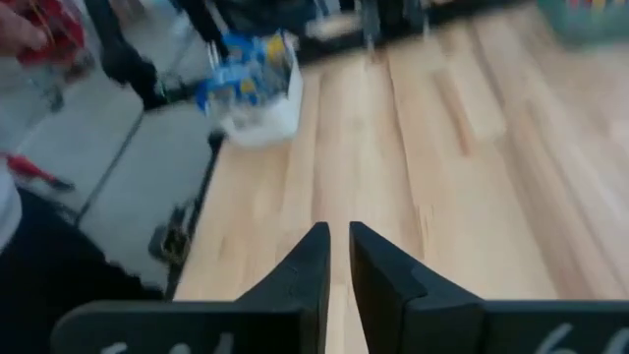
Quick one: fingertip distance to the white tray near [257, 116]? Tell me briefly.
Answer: The gap from the gripper tips to the white tray near [257, 116] is around 17.3 inches.
